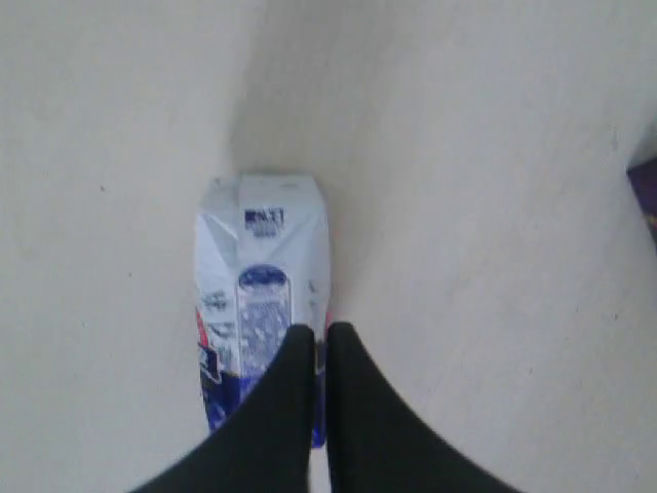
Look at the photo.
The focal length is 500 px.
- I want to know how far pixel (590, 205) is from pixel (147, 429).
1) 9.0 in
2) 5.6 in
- 1) 9.0 in
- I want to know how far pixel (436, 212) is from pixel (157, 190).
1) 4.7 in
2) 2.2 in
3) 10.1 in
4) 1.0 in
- 1) 4.7 in
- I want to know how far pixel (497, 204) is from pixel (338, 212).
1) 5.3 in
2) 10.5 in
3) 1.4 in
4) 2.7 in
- 4) 2.7 in
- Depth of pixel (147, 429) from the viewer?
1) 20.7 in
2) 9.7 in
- 2) 9.7 in
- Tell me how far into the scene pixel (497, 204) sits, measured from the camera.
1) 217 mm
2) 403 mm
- 1) 217 mm
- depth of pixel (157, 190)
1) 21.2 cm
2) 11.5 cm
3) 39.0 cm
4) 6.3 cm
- 1) 21.2 cm
